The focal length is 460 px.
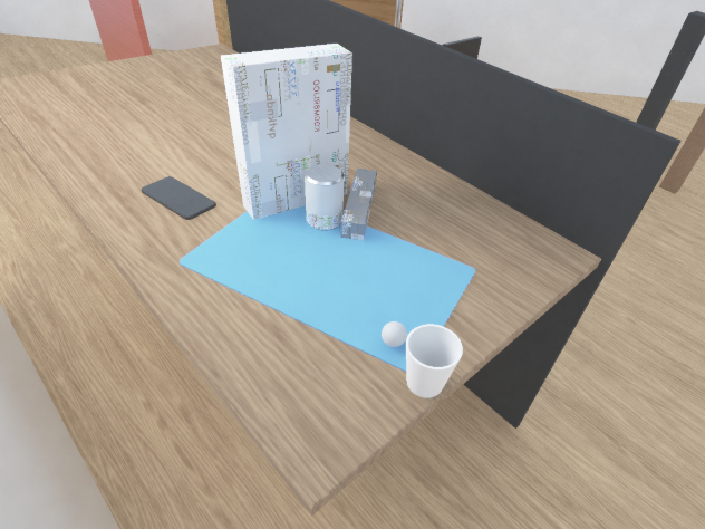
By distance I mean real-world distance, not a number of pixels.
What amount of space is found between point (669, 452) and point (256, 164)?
4.919ft

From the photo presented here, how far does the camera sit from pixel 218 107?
1338 mm

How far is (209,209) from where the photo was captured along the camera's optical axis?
3.178ft

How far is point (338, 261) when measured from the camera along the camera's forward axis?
0.864 m

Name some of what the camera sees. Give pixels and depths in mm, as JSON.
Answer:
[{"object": "cup", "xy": [433, 354], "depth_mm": 665}, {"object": "box", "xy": [358, 204], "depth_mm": 937}, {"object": "phone", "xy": [179, 198], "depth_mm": 985}, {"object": "can", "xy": [324, 196], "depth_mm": 878}]

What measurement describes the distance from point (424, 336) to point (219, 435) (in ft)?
3.187

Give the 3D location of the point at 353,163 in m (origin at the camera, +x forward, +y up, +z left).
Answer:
(1.146, 0.247, -0.003)

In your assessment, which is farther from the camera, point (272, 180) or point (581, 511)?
point (581, 511)

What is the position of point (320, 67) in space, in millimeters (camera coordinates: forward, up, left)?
(831, 343, 54)

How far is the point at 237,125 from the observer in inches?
33.00

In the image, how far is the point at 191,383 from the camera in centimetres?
151.1

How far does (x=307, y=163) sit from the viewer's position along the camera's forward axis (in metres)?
0.935

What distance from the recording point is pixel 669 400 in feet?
4.936

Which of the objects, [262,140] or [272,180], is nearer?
[262,140]

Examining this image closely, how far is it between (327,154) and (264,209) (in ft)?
0.548

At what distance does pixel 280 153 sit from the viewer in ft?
2.921

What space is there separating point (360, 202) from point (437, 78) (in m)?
0.404
